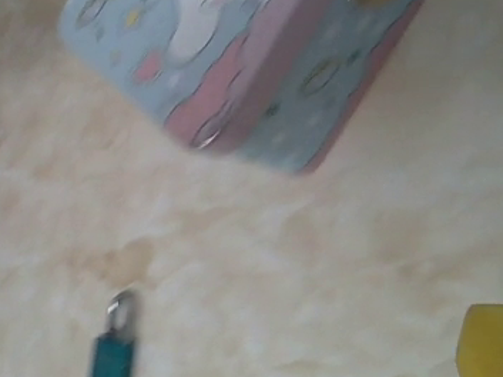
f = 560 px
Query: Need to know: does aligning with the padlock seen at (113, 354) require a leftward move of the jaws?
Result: Yes
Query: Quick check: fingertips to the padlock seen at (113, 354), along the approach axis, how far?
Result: Approx. 5.6 in.
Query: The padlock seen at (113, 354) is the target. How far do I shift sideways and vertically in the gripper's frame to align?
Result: Left 1.3 in and down 6.5 in.
